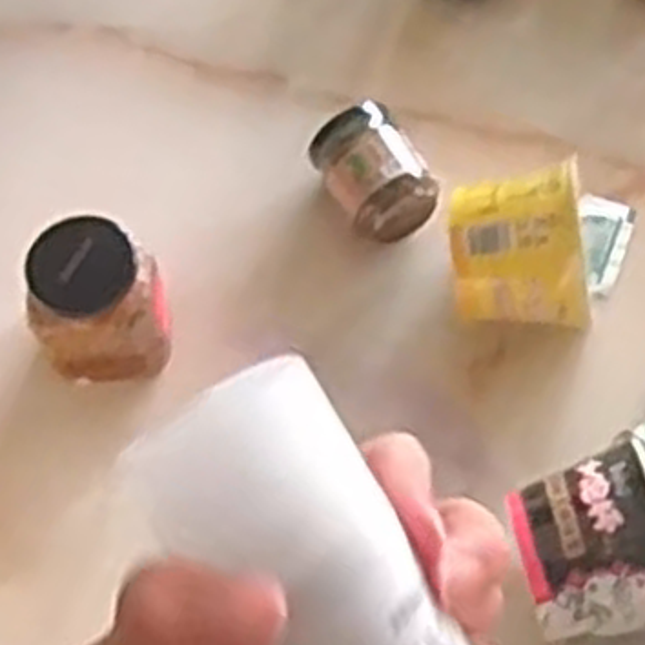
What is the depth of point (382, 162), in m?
0.764
